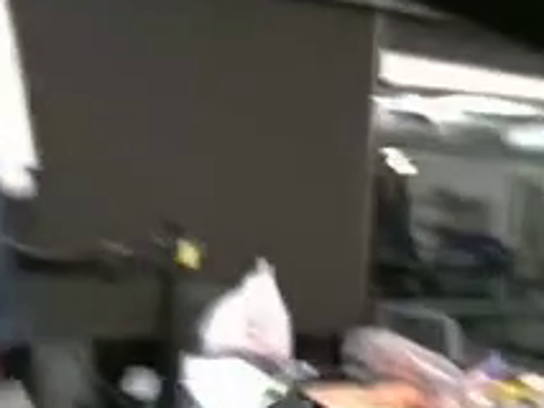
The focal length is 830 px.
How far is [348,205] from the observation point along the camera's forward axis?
145.26 inches

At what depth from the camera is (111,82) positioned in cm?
335.2

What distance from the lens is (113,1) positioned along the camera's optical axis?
3353mm

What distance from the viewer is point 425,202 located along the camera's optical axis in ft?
13.367

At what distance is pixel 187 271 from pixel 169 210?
6.448ft

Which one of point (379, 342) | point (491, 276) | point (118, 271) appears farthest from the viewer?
point (491, 276)

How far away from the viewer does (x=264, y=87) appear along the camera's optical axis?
3.549 meters

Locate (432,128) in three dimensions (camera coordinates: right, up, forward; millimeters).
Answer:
(805, 370, 4076)

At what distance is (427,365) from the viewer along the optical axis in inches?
97.97

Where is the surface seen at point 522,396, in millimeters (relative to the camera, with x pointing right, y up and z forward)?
(772, -593, 2426)

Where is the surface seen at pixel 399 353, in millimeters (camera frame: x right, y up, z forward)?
(405, -472, 2551)

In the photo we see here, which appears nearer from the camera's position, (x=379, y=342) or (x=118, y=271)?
(x=118, y=271)

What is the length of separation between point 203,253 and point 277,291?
341mm

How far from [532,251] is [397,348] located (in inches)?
79.81

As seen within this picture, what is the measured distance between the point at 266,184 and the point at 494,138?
1360mm

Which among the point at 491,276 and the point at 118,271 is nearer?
the point at 118,271

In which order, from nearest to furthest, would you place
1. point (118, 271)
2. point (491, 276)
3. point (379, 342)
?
point (118, 271), point (379, 342), point (491, 276)

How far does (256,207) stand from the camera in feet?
11.621

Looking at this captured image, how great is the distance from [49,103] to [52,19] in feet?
1.011

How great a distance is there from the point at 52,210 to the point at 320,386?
1314mm

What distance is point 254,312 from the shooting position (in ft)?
10.728

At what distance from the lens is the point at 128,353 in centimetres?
342.2
